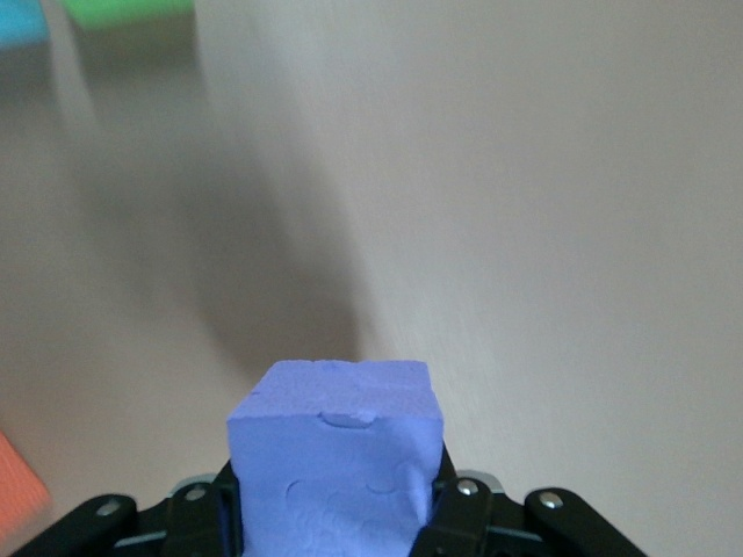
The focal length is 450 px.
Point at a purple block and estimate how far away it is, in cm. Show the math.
Pixel: (337, 441)
Endpoints: (231, 458), (440, 458)
Apparent size = 440 - 231 = 209 px
Actual size ~ 5.6 cm
Depth = focal length * actual size / apparent size = 450 * 5.6 / 209 = 12.1 cm
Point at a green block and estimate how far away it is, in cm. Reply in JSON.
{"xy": [105, 17], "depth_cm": 23.2}
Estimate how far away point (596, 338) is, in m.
0.264
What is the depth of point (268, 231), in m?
0.245
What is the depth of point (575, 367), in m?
0.263
